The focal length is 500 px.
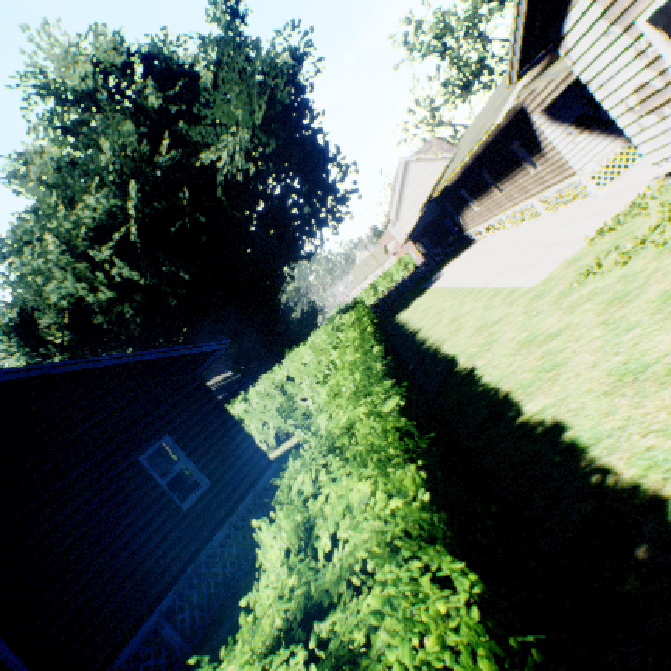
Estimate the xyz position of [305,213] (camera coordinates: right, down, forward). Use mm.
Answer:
(-2061, -7893, 32637)

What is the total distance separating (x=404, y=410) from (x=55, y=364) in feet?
25.2

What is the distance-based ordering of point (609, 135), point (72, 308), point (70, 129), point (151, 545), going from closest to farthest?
point (151, 545) → point (609, 135) → point (72, 308) → point (70, 129)

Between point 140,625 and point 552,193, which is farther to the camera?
point 552,193

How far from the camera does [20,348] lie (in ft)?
102

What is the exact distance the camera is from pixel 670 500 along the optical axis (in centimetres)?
457

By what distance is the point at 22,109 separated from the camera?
31.1 m

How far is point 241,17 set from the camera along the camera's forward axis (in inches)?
1418

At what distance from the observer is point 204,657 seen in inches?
101

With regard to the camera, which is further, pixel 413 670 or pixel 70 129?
pixel 70 129

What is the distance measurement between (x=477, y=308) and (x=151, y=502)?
40.1 feet

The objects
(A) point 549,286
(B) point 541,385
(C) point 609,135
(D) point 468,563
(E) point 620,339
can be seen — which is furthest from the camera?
(C) point 609,135

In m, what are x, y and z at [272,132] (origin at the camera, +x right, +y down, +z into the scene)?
(-3.54, -11.11, 27.65)

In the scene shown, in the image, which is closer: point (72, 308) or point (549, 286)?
point (549, 286)

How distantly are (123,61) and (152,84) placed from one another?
1.97 meters

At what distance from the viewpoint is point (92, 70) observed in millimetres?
30554

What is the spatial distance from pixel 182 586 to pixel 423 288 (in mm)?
30481

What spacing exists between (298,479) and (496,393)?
607 centimetres

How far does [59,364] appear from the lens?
32.7 ft

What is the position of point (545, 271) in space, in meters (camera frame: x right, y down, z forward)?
(6.08, -1.85, 15.05)

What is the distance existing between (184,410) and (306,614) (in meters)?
10.1

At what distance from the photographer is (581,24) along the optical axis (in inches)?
375

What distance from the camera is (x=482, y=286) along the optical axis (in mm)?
20373
